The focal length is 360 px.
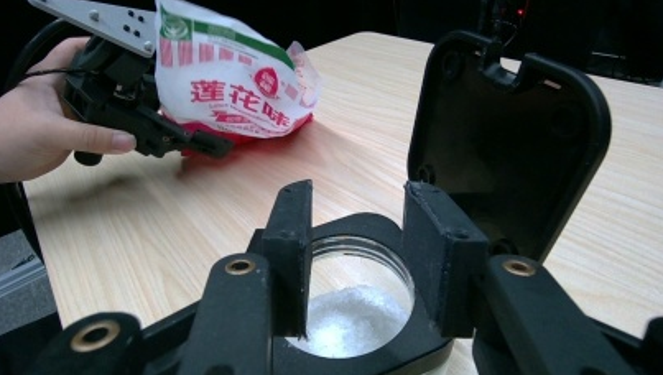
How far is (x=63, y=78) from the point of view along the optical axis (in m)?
0.276

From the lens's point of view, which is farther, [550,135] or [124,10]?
[124,10]

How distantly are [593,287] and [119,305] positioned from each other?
31.0 cm

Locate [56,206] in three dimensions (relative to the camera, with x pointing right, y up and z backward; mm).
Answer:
(-267, -18, -342)

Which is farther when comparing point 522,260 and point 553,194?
point 553,194

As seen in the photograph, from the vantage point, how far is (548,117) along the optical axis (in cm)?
9.6

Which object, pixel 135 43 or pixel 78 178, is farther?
pixel 78 178

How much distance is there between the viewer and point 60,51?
0.936 feet

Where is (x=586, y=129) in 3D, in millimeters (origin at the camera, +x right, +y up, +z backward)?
(62, 14, -87)

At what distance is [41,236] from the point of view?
1.016 ft

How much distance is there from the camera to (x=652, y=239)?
0.246 m

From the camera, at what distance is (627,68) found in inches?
65.65

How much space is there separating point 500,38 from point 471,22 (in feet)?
1.653

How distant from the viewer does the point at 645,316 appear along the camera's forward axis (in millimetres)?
204

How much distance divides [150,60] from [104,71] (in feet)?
0.119

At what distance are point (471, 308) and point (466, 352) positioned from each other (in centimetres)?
14.5

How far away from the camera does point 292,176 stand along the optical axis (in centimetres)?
34.3

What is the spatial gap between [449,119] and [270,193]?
0.218 meters

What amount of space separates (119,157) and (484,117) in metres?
0.412

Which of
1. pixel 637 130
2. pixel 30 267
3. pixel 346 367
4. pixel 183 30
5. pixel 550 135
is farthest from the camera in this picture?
pixel 30 267

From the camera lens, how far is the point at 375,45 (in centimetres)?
63.1

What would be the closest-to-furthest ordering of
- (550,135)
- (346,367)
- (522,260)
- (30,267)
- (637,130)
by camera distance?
(522,260) → (550,135) → (346,367) → (637,130) → (30,267)

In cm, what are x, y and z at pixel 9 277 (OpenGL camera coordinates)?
(-98.2, -27.3, -107.4)
